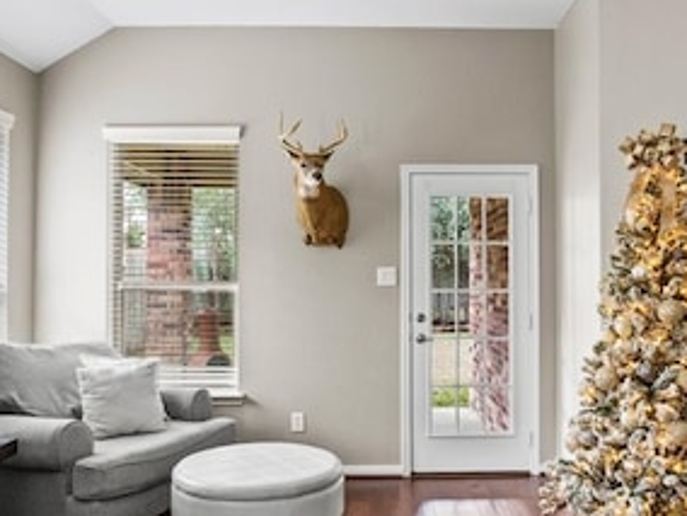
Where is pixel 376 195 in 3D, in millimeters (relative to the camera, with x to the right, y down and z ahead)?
(228, -403, 4596)

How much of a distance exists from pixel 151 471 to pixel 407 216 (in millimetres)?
2178

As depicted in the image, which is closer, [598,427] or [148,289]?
[598,427]

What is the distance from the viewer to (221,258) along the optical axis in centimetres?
471

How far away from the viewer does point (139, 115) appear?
474 centimetres

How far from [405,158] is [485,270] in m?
0.89

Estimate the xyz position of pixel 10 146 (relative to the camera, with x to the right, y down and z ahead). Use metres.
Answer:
(-2.04, -0.68, 4.58)

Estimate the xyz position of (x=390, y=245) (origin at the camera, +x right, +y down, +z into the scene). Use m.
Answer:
(0.32, -0.07, 4.58)

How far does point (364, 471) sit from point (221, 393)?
1048 millimetres

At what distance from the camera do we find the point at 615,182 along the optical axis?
3528 millimetres

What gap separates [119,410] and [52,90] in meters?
2.32

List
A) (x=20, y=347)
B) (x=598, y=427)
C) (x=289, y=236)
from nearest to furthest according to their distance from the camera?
(x=598, y=427) → (x=20, y=347) → (x=289, y=236)

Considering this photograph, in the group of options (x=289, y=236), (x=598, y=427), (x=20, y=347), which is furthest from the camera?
(x=289, y=236)

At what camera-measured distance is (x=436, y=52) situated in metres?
4.62

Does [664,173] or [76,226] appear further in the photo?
[76,226]

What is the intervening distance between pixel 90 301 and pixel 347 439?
1.89 m

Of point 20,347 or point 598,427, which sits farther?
point 20,347

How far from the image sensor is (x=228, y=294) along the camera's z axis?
470cm

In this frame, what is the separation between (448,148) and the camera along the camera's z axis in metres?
4.58

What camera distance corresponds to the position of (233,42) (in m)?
4.71

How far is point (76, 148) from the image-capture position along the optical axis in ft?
15.7

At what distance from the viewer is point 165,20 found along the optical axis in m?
4.65

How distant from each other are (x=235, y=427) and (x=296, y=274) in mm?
1027
